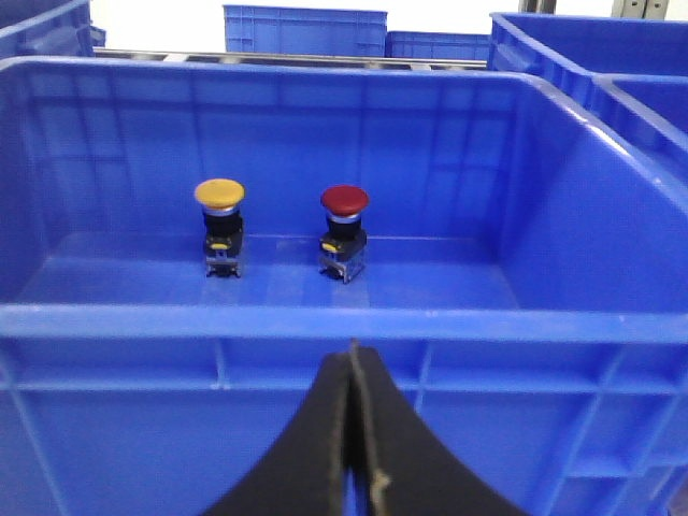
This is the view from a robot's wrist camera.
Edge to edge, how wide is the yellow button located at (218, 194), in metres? About 0.038 metres
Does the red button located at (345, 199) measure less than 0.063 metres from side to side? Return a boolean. True
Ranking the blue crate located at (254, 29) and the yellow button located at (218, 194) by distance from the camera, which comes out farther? The blue crate
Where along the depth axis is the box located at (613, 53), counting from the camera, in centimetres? About 74.5 centimetres
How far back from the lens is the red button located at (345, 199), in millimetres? About 423 millimetres
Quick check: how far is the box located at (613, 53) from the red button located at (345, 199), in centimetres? About 54.6 centimetres
